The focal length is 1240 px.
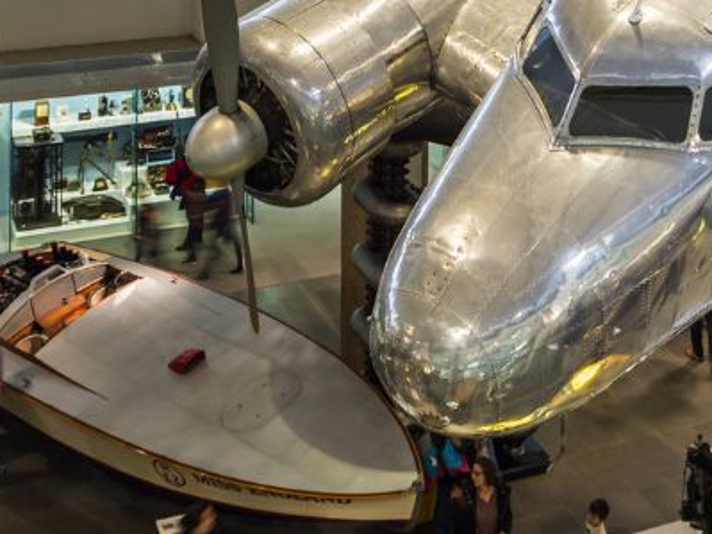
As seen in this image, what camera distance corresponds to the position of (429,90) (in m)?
8.37

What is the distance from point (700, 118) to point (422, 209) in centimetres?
155

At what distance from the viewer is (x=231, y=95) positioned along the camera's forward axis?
7.63m

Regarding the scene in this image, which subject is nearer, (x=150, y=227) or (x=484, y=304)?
(x=484, y=304)

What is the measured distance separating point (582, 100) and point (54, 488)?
637 cm

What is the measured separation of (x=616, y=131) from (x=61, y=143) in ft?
36.2

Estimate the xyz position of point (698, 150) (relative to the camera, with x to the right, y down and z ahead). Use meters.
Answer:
(1.82, -0.61, 6.45)

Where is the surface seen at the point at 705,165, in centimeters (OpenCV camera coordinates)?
(186, -54, 647)

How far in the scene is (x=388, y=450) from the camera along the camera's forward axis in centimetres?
931

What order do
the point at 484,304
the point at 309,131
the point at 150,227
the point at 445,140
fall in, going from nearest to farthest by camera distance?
1. the point at 484,304
2. the point at 309,131
3. the point at 445,140
4. the point at 150,227

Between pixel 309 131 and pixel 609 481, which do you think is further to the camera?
pixel 609 481

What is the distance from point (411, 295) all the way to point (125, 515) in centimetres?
521

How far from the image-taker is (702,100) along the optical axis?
640 cm

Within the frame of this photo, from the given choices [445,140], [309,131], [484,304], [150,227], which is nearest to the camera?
[484,304]

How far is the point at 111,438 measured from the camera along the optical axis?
9.74 metres

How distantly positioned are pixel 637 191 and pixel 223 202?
34.0 ft

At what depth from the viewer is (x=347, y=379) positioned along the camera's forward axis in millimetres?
10307

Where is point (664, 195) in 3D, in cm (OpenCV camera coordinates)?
(159, -37, 630)

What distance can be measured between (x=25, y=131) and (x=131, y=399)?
6894 millimetres

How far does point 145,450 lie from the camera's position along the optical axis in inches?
375

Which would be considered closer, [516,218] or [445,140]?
[516,218]

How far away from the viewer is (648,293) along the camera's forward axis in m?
6.38

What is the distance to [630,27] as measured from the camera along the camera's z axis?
6.50 metres
